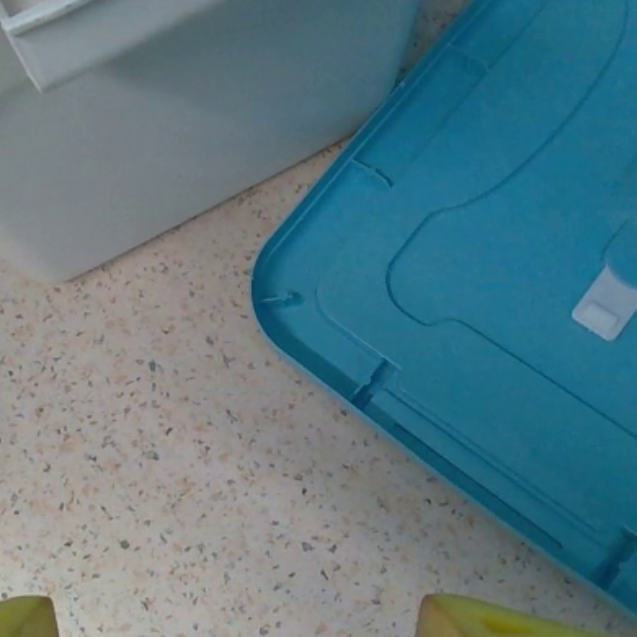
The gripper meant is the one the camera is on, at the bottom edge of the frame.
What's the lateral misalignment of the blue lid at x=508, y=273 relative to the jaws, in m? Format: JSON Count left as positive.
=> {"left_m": -0.112}
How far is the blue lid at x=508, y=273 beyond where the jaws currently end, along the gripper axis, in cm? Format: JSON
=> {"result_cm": 18.5}
